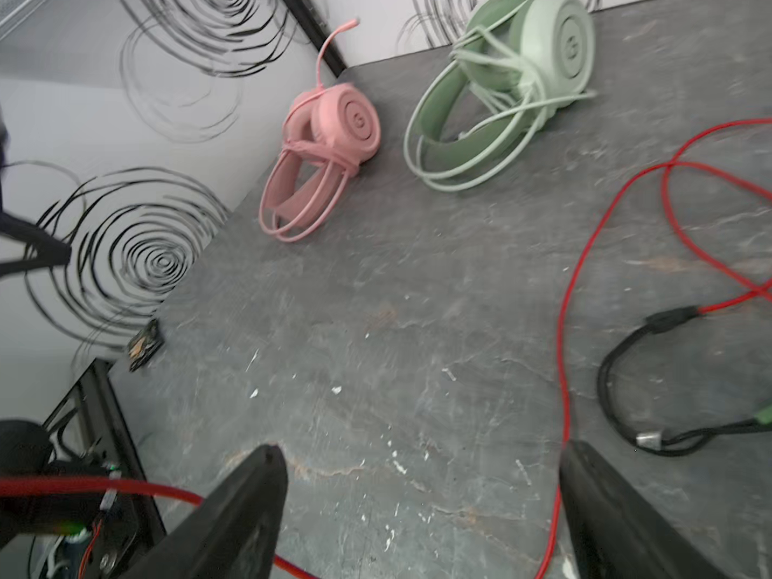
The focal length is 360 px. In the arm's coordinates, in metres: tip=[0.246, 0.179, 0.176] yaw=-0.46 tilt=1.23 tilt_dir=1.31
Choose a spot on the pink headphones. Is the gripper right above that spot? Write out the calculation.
Pink headphones: pixel (328, 138)
Spot straight below the gripper: (560, 525)
Error right in the picture ≈ -0.183 m
Error up in the picture ≈ 0.397 m
Picture right, in the arm's axes = (cos(yaw), sin(yaw)) = (cos(-0.46), sin(-0.46)) = (0.896, -0.444)
Picture up, in the arm's axes = (-sin(yaw), cos(yaw)) = (0.444, 0.896)
Move = error right * picture right + error up * picture up = -0.183 * (0.896, -0.444) + 0.397 * (0.444, 0.896) = (0.012, 0.437) m
New position = tip + move = (0.246, 0.179) + (0.012, 0.437) = (0.258, 0.616) m
Length of the move = sqrt(0.012^2 + 0.437^2) = 0.437 m
Lined up (within 0.02 m)? 0.437 >= 0.02, so no
